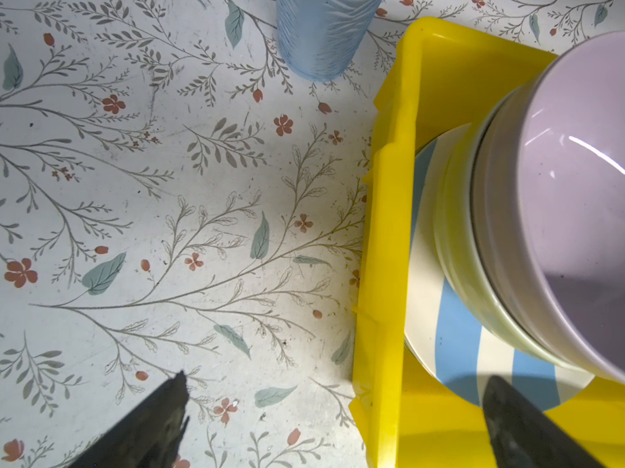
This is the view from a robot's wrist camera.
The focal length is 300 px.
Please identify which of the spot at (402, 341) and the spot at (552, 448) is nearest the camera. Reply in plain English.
Going with the spot at (552, 448).
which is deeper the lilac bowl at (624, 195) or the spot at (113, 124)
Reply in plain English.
the spot at (113, 124)
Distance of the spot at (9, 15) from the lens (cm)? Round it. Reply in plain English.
Around 23 cm.
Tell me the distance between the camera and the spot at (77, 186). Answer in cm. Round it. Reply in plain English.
23 cm, roughly.
